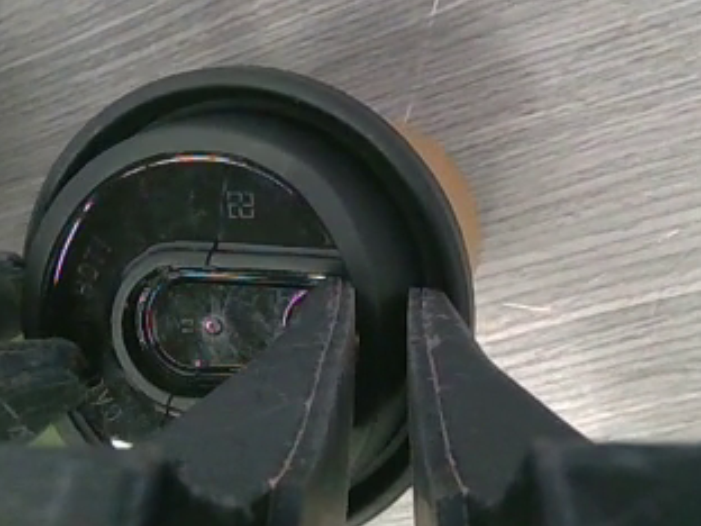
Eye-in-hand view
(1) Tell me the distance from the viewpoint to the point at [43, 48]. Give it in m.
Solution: ~0.272 m
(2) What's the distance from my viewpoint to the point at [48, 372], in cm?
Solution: ~15.1 cm
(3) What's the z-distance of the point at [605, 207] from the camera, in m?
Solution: ~0.229 m
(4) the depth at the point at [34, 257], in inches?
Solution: ~6.3 in
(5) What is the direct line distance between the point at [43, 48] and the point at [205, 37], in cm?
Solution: ~5.5 cm
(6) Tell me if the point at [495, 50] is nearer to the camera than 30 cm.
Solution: yes
